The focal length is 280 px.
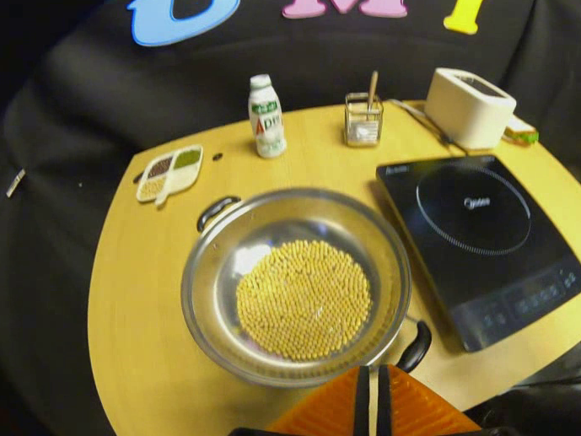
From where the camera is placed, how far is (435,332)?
0.863ft

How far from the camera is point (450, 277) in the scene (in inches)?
10.61

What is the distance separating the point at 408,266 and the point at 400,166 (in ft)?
0.761

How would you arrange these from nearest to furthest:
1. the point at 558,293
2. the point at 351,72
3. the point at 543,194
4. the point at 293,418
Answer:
the point at 293,418 < the point at 558,293 < the point at 543,194 < the point at 351,72

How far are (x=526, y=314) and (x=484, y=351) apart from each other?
0.251 feet

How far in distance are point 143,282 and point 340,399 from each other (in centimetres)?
40.8

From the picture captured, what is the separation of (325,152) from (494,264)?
420 mm

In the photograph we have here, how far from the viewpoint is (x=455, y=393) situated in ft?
0.662

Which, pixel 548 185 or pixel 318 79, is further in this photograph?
pixel 318 79

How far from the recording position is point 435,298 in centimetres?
29.4

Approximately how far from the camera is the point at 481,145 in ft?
1.561

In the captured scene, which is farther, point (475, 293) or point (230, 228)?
point (230, 228)

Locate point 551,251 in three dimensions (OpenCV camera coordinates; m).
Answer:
(0.366, 0.046, 0.249)

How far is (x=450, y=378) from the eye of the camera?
217 millimetres

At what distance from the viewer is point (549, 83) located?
475 millimetres

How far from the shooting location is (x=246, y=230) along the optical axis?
0.353 metres

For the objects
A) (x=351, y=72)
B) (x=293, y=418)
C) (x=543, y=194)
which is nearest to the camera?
(x=293, y=418)

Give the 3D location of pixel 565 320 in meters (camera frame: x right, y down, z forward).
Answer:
(0.385, 0.164, 0.207)

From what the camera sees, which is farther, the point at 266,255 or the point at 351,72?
the point at 351,72

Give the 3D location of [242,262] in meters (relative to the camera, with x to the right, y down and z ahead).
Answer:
(-0.065, 0.064, 0.349)

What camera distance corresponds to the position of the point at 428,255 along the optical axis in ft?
0.974

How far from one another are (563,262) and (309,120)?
67.3 centimetres

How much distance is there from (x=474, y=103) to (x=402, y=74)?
0.377 m
